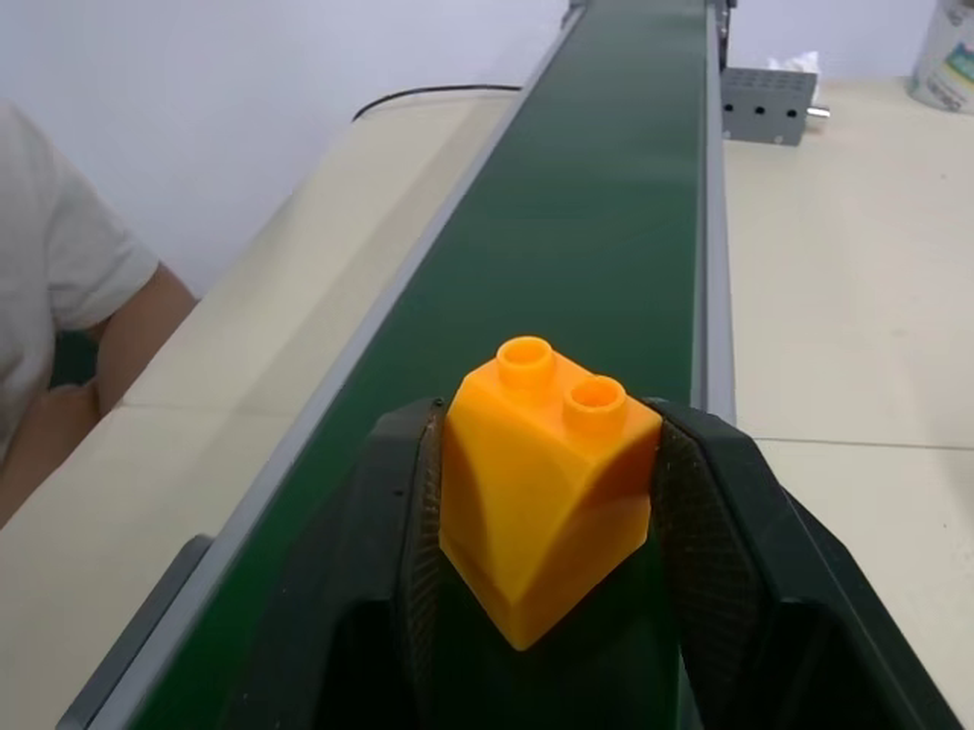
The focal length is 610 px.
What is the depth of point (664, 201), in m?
0.18
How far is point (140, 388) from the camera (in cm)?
27.1
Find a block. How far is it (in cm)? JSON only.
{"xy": [544, 484], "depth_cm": 8.5}
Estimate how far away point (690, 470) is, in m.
0.08
